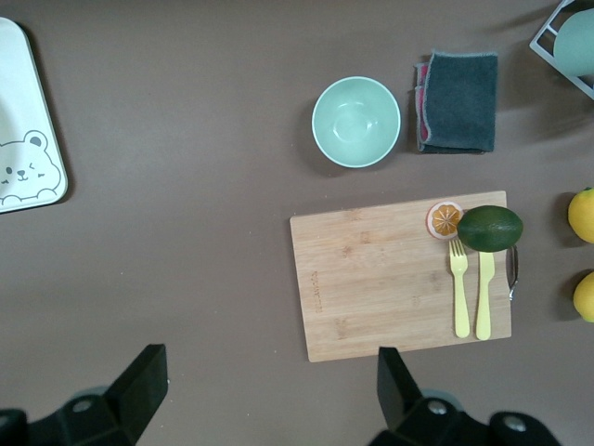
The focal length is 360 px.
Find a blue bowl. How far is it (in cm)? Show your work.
Location: (355, 120)
Edges: (324, 154), (388, 90)
Size in pixels = √((388 − 324)² + (154 − 90)²) = 91 px
True size ≈ 11.8 cm
Distance from the camera = focal length × true size ÷ size in pixels = 360 × 11.8 ÷ 91 = 46.7 cm
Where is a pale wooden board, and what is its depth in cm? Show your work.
Location: (374, 276)
Edges: (397, 204), (415, 348)
Size in pixels = √((415 − 397)² + (348 − 204)²) = 145 px
True size ≈ 23.4 cm
Distance from the camera = focal length × true size ÷ size in pixels = 360 × 23.4 ÷ 145 = 58.1 cm
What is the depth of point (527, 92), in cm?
52.5
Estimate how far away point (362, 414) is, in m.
0.603
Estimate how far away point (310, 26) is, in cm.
51.3
